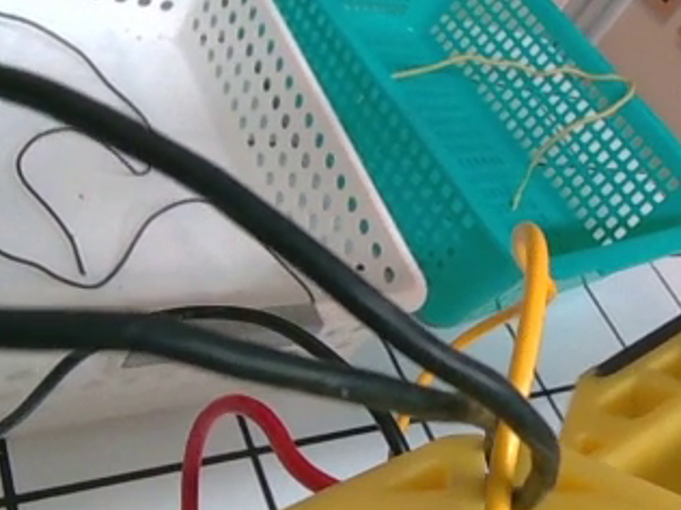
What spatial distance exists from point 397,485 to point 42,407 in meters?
0.287

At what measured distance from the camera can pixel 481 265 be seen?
0.438m

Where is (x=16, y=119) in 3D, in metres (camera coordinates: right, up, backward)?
(-0.164, 0.071, -0.460)

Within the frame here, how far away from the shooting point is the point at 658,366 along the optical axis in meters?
0.145

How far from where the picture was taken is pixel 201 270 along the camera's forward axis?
0.452 metres

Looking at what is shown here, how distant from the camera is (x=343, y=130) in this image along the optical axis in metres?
0.447

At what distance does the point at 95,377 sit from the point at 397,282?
0.457 feet

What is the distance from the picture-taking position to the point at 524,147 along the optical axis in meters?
0.670

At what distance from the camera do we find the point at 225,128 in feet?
1.721

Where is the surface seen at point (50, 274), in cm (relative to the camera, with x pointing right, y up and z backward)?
(-12.8, -0.7, -41.0)

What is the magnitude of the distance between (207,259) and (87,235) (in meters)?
0.060

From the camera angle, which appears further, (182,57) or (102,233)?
(182,57)

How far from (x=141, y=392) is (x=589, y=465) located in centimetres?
30.3

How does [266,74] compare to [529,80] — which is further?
[529,80]

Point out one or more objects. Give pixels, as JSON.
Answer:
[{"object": "yellow cable", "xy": [524, 341]}, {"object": "red cable", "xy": [229, 407]}, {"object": "black cable", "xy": [113, 330]}]

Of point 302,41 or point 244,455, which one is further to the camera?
point 302,41

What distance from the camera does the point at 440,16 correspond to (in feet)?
2.369

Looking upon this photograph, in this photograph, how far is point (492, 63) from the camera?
2.232 feet
